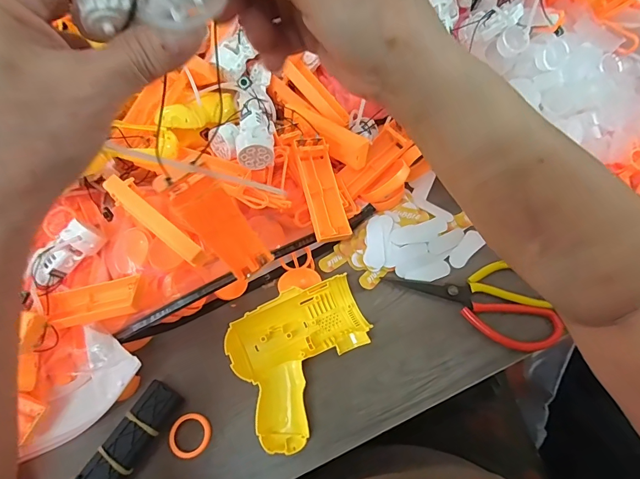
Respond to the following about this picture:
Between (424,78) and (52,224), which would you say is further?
(52,224)

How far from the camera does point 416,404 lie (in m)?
0.352

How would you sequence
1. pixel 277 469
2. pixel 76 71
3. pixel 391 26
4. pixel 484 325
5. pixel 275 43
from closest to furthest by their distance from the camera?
1. pixel 76 71
2. pixel 391 26
3. pixel 275 43
4. pixel 277 469
5. pixel 484 325

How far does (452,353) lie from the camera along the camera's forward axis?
1.191 ft

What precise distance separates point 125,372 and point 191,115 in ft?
0.811

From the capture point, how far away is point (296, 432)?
0.330 meters

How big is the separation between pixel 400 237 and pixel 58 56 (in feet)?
1.085

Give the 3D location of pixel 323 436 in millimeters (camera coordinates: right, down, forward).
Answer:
(3, 178, 339)

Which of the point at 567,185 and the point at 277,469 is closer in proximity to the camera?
the point at 567,185

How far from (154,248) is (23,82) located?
0.246m

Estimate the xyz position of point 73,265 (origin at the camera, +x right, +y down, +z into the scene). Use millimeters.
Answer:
(-235, 25, 358)

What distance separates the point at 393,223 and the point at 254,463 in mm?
267

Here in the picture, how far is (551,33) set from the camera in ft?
1.309

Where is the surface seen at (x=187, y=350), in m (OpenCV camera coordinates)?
(-0.130, 0.110, 0.370)

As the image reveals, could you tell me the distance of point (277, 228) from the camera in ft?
1.349

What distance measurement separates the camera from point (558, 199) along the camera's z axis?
0.191 m

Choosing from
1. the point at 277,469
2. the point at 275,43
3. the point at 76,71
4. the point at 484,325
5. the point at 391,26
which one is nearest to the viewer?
the point at 76,71

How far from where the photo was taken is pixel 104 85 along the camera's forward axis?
14.1 cm

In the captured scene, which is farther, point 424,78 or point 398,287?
point 398,287

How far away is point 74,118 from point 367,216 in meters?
0.304

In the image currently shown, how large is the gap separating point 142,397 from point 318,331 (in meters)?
0.170

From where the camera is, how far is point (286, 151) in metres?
0.383

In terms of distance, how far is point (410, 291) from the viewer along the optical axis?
391mm
